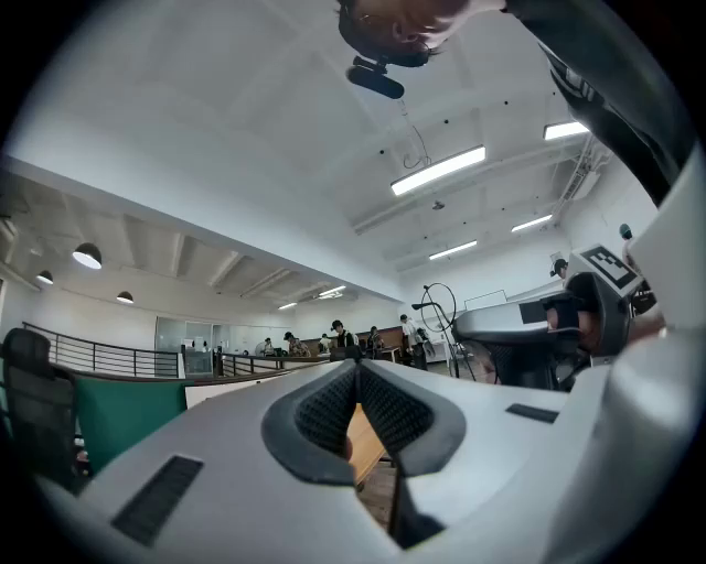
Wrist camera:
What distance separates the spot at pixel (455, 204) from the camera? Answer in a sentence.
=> In camera coordinates, the spot at pixel (455, 204) has a depth of 3.00 metres.
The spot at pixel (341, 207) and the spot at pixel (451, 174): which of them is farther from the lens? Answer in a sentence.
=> When the spot at pixel (341, 207) and the spot at pixel (451, 174) are compared by camera distance, the farther is the spot at pixel (341, 207).
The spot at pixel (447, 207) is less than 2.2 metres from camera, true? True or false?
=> false
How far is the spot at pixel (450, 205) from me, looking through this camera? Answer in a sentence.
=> The depth of the spot at pixel (450, 205) is 3.03 metres.
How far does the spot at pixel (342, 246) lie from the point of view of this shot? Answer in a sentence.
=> In this image, the depth of the spot at pixel (342, 246) is roughly 2.94 metres.
